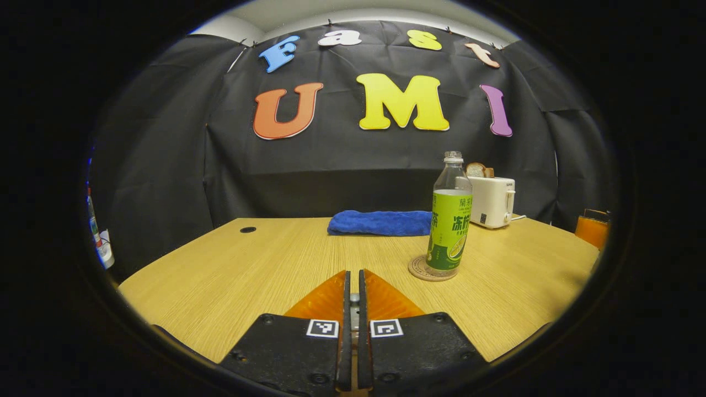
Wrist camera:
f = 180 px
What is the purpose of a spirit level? A spirit level is used to check whether a surface is exactly horizontal or vertical.
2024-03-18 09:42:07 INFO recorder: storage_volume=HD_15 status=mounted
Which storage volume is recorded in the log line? The storage volume recorded is HD_15.
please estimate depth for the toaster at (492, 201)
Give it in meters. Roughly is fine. About 0.36 m
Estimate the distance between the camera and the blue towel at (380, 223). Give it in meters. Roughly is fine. About 0.44 m
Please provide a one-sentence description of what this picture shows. A gripper with orange fingers faces a wooden table holding a green-labelled bottle, a blue towel, a toaster and a glass of orange drink, with colourful letters on a dark backdrop behind it.
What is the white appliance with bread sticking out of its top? A toaster
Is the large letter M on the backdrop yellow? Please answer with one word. Yes
